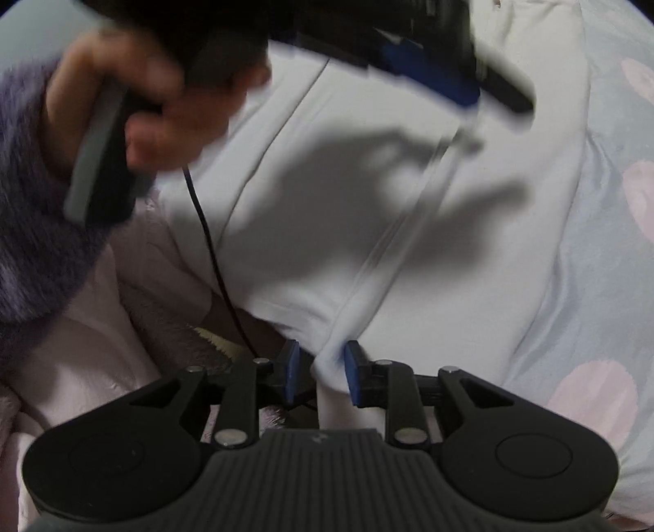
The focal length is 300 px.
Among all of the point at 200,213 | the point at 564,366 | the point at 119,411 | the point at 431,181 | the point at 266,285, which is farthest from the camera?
the point at 200,213

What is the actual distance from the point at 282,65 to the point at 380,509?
1.304 feet

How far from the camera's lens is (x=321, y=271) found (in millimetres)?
211

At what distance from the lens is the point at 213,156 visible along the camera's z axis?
1.003 feet

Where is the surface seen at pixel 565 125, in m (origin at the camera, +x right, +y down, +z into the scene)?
(0.183, -0.113, 0.155)

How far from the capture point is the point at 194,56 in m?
0.106

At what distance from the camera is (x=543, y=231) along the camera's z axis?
15.2 cm

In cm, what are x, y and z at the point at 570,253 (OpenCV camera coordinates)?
(15.2, -1.4, 14.2)

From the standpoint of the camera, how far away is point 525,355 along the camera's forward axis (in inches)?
5.61

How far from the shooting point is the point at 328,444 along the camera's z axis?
5.6 centimetres

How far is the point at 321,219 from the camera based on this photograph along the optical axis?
0.221m

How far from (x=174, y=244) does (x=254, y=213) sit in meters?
0.126

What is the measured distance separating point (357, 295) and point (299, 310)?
0.143 feet

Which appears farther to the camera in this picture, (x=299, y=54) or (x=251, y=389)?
(x=299, y=54)

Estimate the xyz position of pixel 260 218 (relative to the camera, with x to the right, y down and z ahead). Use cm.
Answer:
(-5.0, -4.7, 24.7)

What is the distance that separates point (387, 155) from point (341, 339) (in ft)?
0.445

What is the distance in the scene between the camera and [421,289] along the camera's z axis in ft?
0.586

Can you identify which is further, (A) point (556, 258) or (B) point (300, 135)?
(B) point (300, 135)

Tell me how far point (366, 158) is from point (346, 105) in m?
0.067

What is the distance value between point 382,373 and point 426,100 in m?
0.218

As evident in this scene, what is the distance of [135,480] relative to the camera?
4.0 centimetres

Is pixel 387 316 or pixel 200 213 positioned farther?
pixel 200 213

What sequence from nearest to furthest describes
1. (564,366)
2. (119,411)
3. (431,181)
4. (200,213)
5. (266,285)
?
(119,411) < (564,366) < (431,181) < (266,285) < (200,213)
